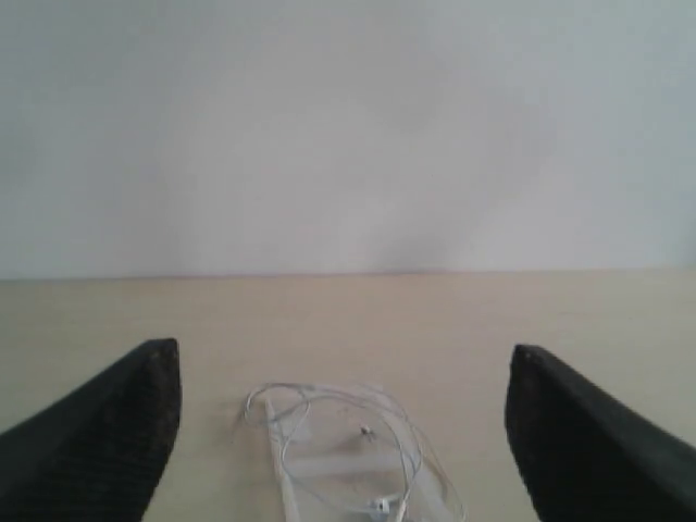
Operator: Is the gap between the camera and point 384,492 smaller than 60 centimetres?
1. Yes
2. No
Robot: 1
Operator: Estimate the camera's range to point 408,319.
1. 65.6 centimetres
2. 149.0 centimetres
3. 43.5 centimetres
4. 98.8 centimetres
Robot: 1
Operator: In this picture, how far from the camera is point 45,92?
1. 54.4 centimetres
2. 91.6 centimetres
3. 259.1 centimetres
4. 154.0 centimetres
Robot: 1
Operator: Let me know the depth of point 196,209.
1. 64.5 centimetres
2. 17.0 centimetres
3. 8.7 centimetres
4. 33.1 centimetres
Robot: 1
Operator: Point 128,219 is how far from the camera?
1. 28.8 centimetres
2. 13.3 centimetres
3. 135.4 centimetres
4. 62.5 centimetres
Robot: 4
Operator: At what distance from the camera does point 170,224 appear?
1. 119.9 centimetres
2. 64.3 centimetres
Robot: 2
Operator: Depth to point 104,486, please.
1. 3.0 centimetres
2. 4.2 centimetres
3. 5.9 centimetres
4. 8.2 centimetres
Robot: 4
